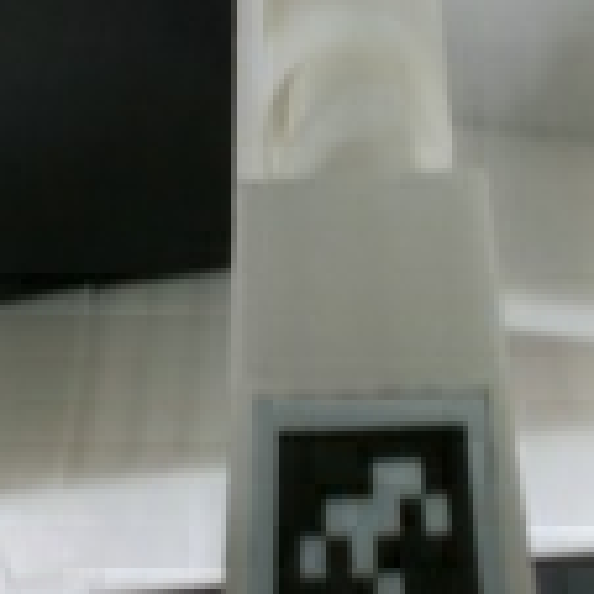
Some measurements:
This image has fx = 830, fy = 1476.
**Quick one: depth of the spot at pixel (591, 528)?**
It's 15.6 centimetres away.

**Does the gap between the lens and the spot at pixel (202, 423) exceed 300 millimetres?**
no

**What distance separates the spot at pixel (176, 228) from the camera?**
Around 17.0 centimetres.

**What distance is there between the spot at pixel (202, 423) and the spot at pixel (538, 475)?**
6.3 centimetres

